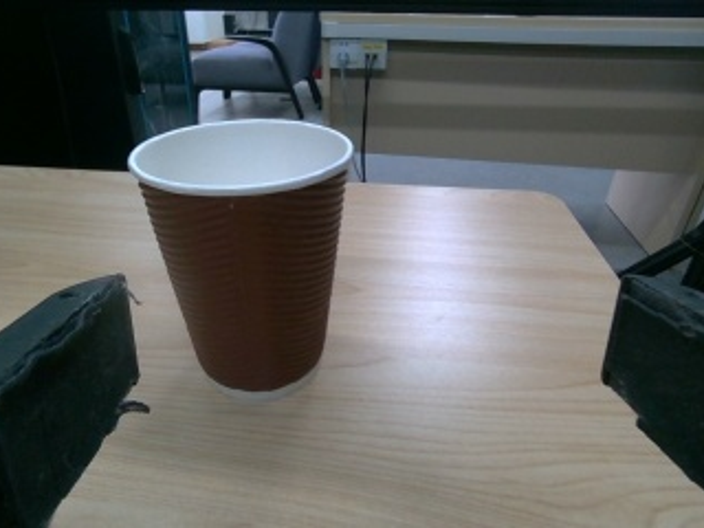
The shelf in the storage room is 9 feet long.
Query: How far into the scene is the table at pixel column 458, row 364, counting from the camera (centimeters)?
Result: 24.3 centimetres
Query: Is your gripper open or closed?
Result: The gripper is open.
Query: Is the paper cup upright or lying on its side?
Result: Upright
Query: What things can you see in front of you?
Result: Brown cup, wooden table, grey chair, power sockets, cables
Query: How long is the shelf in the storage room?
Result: 9 feet
